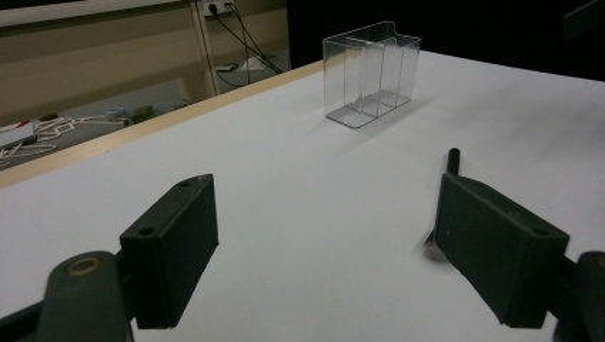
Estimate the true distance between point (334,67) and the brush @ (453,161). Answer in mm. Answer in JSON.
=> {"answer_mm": 184}
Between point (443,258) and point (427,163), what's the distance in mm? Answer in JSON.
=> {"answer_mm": 131}
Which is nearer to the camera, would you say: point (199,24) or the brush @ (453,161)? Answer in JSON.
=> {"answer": "brush @ (453,161)"}
